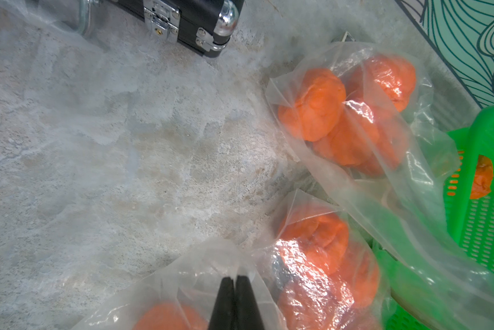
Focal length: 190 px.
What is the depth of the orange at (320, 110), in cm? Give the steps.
Real size ≈ 4.8 cm
Endpoints: (298, 92), (336, 123)
Size in the image = √((336 - 298)² + (123 - 92)²) = 49 px
Depth = focal length · real size / size in the image = 190 · 4.8 / 49 = 18.6 cm
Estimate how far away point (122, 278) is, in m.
0.18
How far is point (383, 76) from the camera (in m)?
0.20
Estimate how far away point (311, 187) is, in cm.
25.8
